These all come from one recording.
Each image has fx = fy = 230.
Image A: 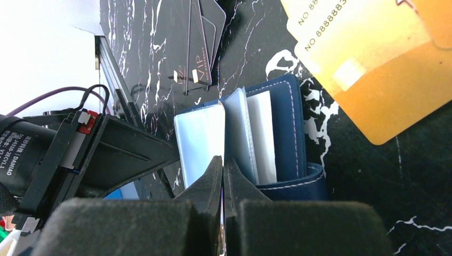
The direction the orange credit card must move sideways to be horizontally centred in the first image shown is left.
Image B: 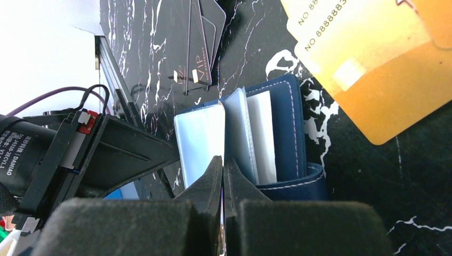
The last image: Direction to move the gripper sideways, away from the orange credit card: left.
